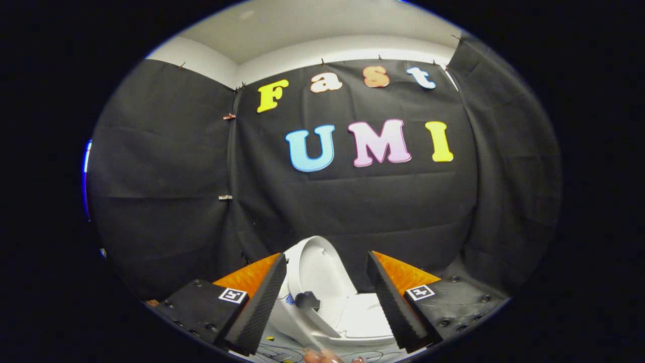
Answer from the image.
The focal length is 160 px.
Are the camera and the spot at x=338, y=182 separated by more than 2000 millimetres?
A. No
B. Yes
A
Which of the two, the spot at x=322, y=85 or the spot at x=199, y=188, is further from the camera?
A. the spot at x=322, y=85
B. the spot at x=199, y=188
A
Relative to the camera, is the spot at x=446, y=112 farther off than the spot at x=345, y=68?
A. No
B. Yes
A
I'd like the distance from the camera to the spot at x=314, y=115.
A. 541 millimetres
B. 137 millimetres
C. 272 millimetres
D. 1074 millimetres
D
